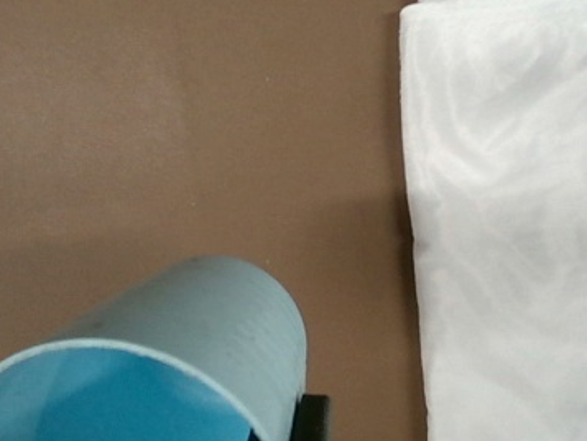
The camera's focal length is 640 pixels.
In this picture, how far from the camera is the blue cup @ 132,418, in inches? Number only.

7.8

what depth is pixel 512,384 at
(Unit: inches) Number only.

13.2

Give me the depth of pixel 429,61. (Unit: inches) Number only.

12.2

